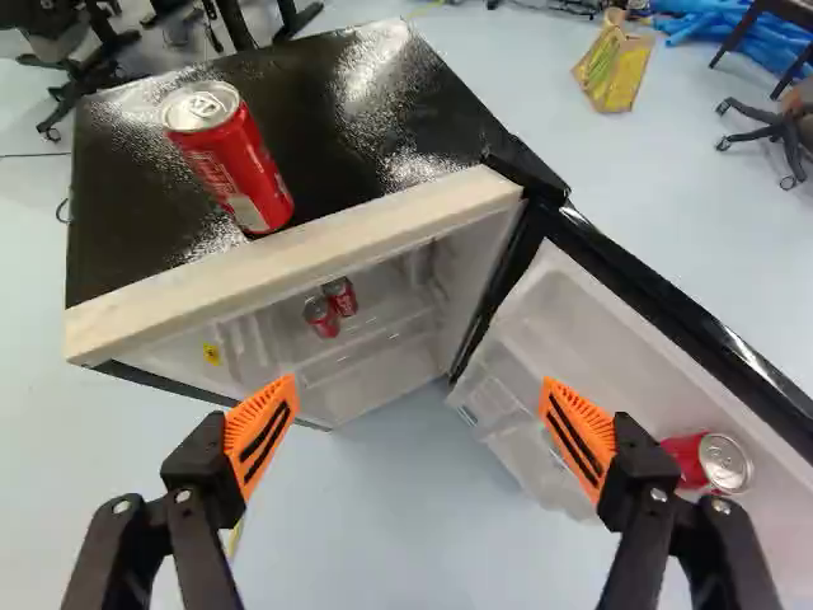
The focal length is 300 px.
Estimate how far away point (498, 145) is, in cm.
32.3
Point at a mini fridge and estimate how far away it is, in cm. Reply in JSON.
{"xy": [294, 248], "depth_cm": 27.7}
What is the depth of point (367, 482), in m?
0.897
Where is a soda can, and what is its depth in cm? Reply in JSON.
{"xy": [231, 158], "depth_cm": 21.8}
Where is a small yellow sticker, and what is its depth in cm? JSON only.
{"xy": [212, 355], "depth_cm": 39.7}
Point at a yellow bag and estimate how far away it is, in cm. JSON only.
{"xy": [616, 60], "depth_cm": 147.6}
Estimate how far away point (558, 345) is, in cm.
40.1
